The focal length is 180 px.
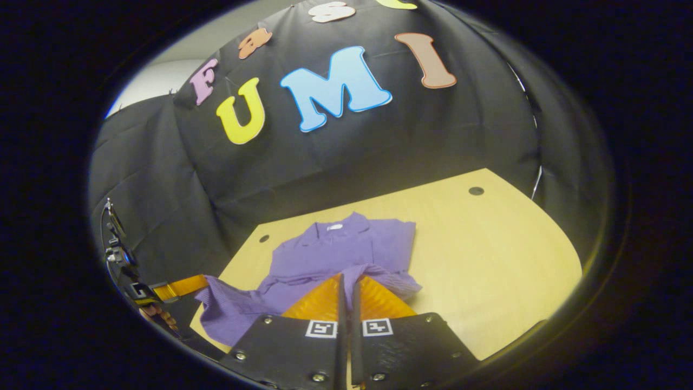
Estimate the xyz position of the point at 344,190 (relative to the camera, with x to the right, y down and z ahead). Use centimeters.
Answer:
(-1.1, -4.0, 65.7)

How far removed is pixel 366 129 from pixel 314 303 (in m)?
0.547

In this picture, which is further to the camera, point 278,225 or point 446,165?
point 278,225

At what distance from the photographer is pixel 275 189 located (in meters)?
0.697

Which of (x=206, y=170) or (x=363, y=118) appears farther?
(x=206, y=170)

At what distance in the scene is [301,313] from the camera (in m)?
0.077

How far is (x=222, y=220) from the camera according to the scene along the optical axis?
870 millimetres

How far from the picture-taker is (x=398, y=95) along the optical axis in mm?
437

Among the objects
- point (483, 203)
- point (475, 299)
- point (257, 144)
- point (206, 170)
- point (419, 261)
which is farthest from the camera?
point (206, 170)

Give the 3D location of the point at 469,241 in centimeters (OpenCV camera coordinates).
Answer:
(26.8, 10.5, 30.3)

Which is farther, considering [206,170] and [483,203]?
[206,170]

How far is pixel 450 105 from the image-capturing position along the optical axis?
43.1cm

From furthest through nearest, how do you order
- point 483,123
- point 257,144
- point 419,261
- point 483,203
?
point 257,144 → point 483,123 → point 483,203 → point 419,261

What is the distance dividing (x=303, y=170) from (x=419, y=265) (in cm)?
52.7

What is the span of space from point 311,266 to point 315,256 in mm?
43

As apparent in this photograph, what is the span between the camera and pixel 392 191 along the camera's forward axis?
0.635 m

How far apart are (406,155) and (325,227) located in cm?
38.6

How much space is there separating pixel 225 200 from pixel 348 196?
67.9cm

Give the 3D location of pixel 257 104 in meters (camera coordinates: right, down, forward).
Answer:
(-0.346, -0.416, 0.510)

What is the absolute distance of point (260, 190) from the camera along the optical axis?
0.710 metres

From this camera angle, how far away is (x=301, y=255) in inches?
17.28

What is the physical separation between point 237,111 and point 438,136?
0.797 metres

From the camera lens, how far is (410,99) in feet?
1.452
